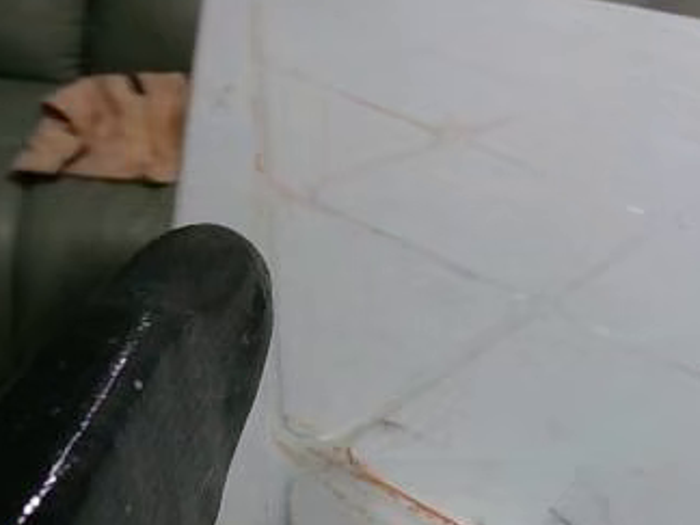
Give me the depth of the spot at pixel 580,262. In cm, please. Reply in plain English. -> Roughly 36.6 cm.
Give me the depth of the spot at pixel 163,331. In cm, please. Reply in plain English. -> Roughly 7.8 cm.
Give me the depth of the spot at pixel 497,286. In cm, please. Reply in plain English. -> Roughly 33.8 cm.
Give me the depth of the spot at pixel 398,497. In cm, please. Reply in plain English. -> Roughly 23.9 cm.
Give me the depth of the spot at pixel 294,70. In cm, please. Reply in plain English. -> Roughly 50.6 cm.
